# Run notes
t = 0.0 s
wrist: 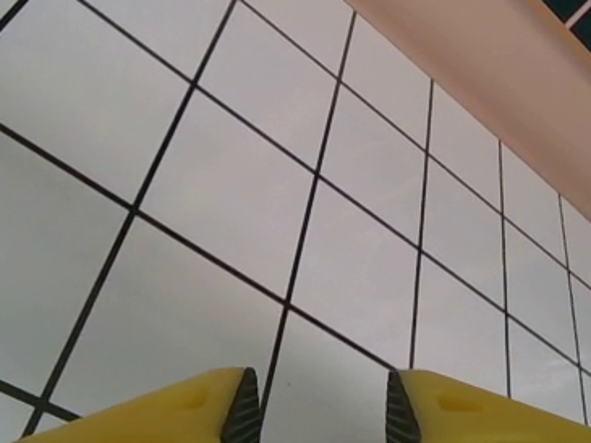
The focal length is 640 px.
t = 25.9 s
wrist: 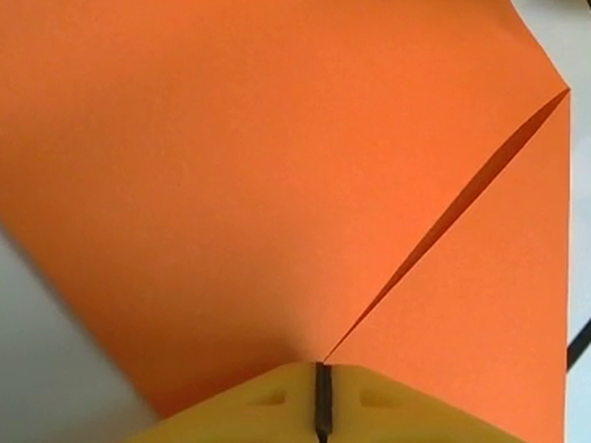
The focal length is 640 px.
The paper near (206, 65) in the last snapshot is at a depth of 9.3 centimeters.
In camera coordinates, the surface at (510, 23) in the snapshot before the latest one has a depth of 55.4 centimeters.
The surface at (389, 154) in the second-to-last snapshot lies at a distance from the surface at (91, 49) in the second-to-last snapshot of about 23.5 centimeters.
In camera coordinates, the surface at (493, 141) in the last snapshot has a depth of 11.9 centimeters.
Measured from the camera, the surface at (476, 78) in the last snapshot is 11.8 centimeters away.
